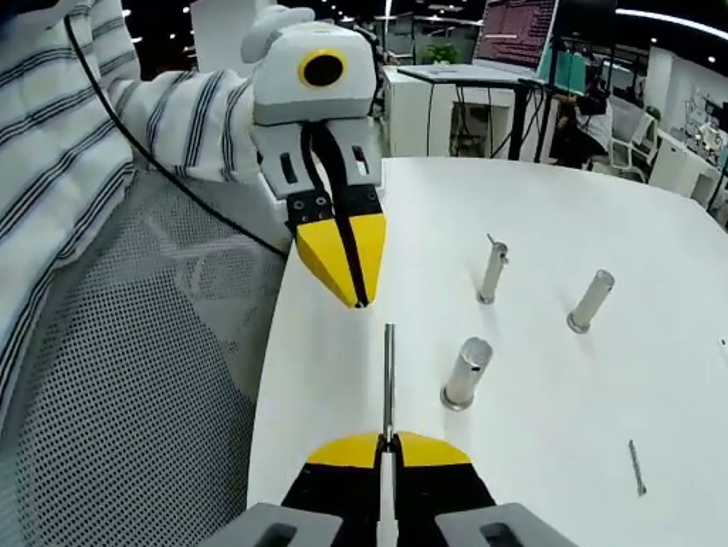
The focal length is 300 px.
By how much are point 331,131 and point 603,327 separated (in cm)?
30.3

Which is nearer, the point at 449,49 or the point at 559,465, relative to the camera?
the point at 559,465

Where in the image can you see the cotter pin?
(388,381)

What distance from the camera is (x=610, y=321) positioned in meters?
0.233

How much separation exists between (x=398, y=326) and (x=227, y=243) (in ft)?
0.616

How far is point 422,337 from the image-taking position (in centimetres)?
24.5

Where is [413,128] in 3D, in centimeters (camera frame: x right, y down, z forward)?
(32.4, -98.1, 184.1)

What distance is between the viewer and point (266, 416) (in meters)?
0.200

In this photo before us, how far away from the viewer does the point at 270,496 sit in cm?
15.4

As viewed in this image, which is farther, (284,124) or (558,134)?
(558,134)

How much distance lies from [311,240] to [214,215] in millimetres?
187

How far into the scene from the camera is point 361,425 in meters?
0.193

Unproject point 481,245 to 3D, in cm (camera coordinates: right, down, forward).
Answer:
(13.7, -3.5, 33.1)

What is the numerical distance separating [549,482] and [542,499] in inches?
0.55

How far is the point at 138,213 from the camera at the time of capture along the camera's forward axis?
203mm

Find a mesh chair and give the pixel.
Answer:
[141, 422]

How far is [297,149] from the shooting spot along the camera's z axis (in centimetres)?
16.9

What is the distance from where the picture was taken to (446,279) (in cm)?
29.4

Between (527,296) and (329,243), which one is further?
(527,296)
